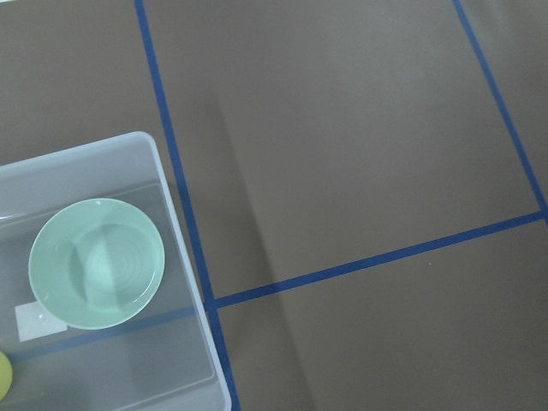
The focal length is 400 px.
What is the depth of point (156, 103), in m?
0.447
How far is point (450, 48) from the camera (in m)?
0.498
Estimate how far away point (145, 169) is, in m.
0.403
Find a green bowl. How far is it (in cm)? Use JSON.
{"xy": [96, 260], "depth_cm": 40.4}
